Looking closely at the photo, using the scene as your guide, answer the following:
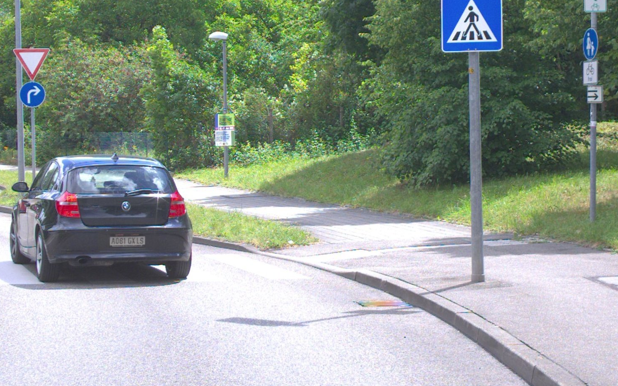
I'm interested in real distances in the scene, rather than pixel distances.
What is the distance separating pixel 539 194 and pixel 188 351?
541 inches

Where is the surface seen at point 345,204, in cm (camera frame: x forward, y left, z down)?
(2916, -74, 24)

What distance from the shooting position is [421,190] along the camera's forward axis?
27450mm

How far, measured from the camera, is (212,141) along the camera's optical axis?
4436cm

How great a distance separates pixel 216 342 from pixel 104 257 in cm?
418

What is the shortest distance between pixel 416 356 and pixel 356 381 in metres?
1.34

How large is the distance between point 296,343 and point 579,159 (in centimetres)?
2080

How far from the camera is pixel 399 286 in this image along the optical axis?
1492cm

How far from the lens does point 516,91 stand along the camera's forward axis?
26.5 metres

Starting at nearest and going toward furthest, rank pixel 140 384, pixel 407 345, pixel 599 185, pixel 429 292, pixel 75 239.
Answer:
pixel 140 384
pixel 407 345
pixel 429 292
pixel 75 239
pixel 599 185

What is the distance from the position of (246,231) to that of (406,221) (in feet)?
11.3

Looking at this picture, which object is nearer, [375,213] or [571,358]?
[571,358]

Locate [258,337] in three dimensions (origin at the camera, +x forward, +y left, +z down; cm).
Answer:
(1180, 41, 118)

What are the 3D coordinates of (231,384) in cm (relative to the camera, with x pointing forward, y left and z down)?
(922, 50, 122)

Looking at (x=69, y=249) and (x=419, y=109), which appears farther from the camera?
(x=419, y=109)

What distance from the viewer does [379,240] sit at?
20806 millimetres

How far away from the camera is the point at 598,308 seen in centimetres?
1225

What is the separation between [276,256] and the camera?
19.8 m

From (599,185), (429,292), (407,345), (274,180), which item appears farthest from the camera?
(274,180)

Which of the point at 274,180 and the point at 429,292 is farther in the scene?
the point at 274,180

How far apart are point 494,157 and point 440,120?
1.79 meters

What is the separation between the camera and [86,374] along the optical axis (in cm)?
974

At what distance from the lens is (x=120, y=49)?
59.2m
